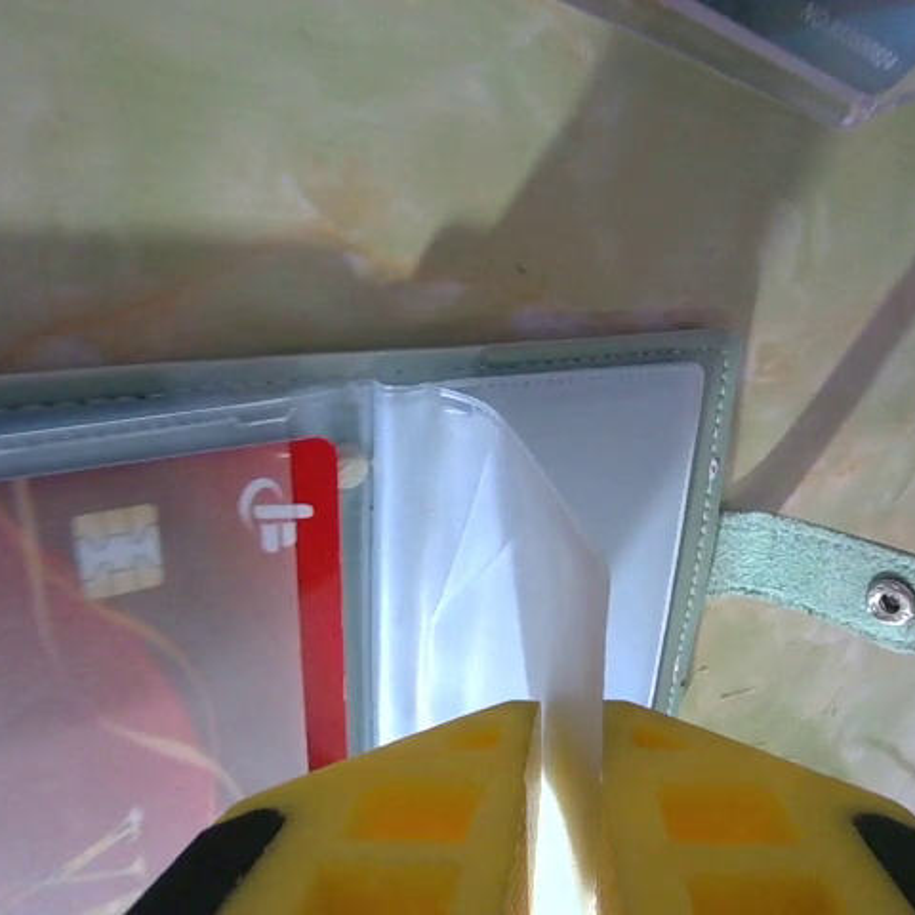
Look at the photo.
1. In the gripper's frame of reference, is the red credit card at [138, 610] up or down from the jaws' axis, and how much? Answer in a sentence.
Viewed through the wrist-mounted camera, the red credit card at [138, 610] is displaced vertically from the gripper's boresight by 1.3 cm up.
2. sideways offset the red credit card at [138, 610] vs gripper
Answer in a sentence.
To be in line with the red credit card at [138, 610], the fingertips should slide 5.1 cm left.
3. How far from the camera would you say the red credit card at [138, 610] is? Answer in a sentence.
Relative to the camera, the red credit card at [138, 610] sits at a depth of 8.8 cm.
